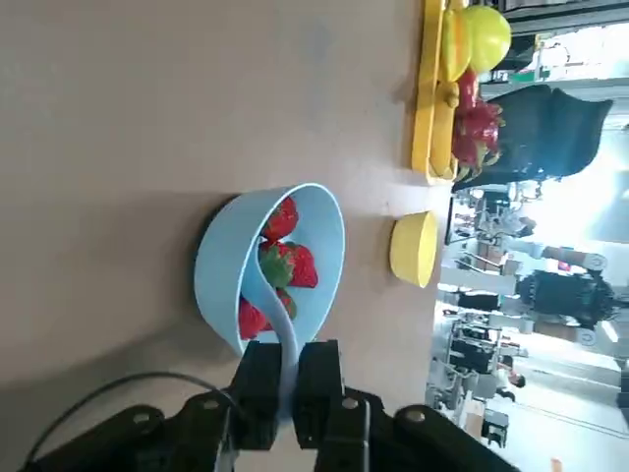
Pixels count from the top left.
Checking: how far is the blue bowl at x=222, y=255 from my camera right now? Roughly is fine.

0.20m

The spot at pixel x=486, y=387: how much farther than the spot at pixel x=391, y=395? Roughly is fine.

4.65m

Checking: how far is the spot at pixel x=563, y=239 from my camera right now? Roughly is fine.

5.92m

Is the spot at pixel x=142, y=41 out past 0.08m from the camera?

Yes

